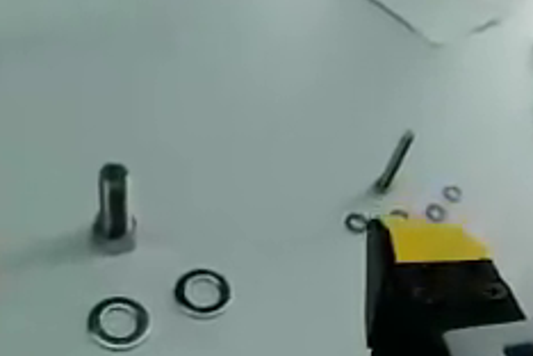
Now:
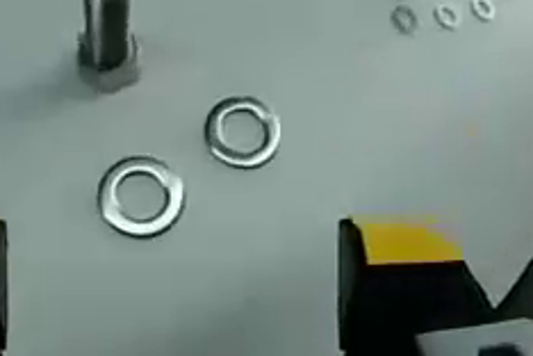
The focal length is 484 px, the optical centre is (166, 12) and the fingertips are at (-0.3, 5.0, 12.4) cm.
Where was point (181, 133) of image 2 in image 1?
[158, 288]
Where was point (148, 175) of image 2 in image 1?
[127, 311]
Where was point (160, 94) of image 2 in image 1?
[147, 260]
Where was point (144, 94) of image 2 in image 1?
[136, 259]
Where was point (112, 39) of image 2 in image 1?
[117, 217]
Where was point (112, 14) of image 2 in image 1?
[116, 200]
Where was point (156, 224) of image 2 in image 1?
[129, 344]
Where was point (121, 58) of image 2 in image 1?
[122, 231]
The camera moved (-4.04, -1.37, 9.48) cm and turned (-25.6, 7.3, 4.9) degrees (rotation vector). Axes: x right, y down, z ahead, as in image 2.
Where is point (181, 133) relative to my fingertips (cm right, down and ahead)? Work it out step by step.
Match in image 1: (158, 288)
Lens distortion: too large to triangulate
Depth by eye ≈ 21.7 cm
Right of the camera = (x − centre x) × depth ÷ focal length = (181 − 166) × 21.7 ÷ 484 = 0.7 cm
Down from the camera = (y − centre y) × depth ÷ focal length = (133 − 12) × 21.7 ÷ 484 = 5.4 cm
Offset = (right, down, depth) − fingertips = (0.7, 5.4, 21.7) − (-0.3, 5.0, 12.4) = (1.0, 0.4, 9.3) cm
Between the fingers? no
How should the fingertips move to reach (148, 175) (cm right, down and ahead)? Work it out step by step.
Match in image 1: (127, 311)
Lens distortion: too large to triangulate
Depth by eye ≈ 20.3 cm
Right of the camera ≈ -0.8 cm
Down from the camera ≈ 7.1 cm
Offset = (right, down, depth) − fingertips = (-0.8, 7.1, 20.3) − (-0.3, 5.0, 12.4) = (-0.5, 2.1, 7.9) cm
Between the fingers? no
